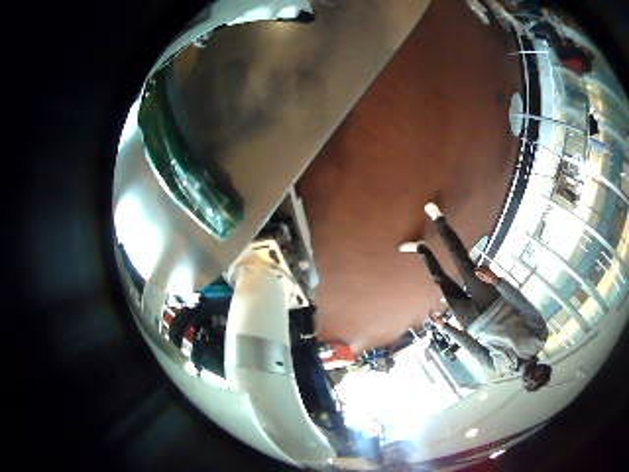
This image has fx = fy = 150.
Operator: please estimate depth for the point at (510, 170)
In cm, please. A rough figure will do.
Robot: The depth is 172 cm.
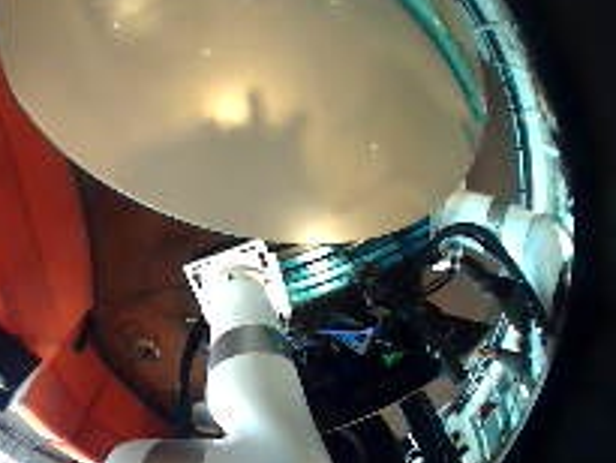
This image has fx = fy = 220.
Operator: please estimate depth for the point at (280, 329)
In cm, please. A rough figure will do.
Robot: The depth is 26 cm.
